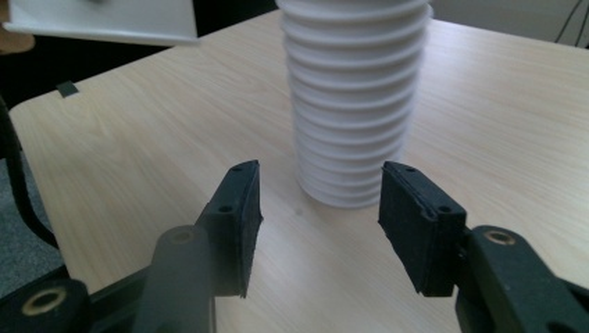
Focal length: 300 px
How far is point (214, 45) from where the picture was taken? 19.8in.
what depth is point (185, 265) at 2.4in.
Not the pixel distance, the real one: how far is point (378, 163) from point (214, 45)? 15.9in.
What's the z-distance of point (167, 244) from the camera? 2.6in.
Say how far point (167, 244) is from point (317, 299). 5.6in.
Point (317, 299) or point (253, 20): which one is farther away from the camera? Point (253, 20).
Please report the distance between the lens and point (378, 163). 8.2in.
